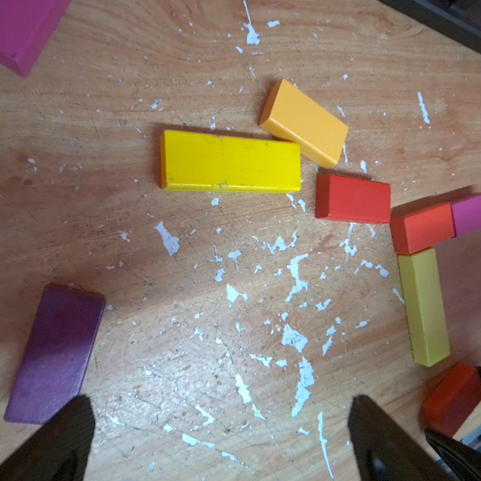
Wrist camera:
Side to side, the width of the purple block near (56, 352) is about 3 cm.
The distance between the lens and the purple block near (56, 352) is 14 cm.
